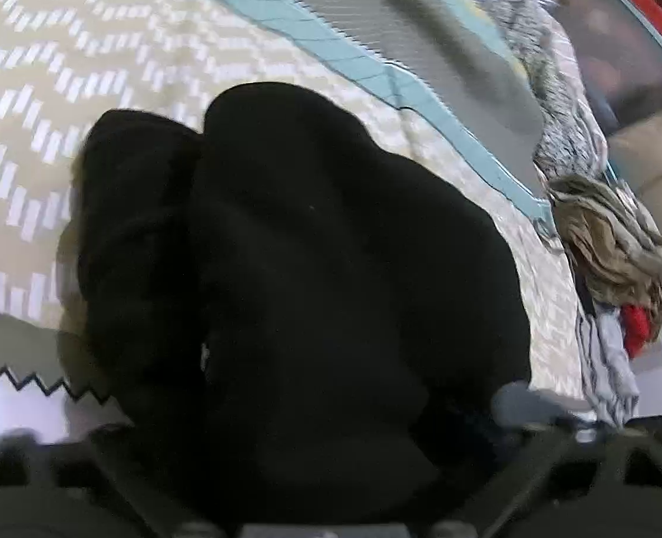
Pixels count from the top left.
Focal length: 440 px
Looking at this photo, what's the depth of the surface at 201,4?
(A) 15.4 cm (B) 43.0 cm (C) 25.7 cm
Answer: (C) 25.7 cm
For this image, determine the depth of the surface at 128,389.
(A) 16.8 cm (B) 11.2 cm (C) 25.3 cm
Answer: (B) 11.2 cm
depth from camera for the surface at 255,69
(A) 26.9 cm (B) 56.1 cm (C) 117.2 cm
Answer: (A) 26.9 cm
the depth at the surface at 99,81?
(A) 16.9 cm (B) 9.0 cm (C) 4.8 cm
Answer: (A) 16.9 cm
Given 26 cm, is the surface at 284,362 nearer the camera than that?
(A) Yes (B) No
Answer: (A) Yes
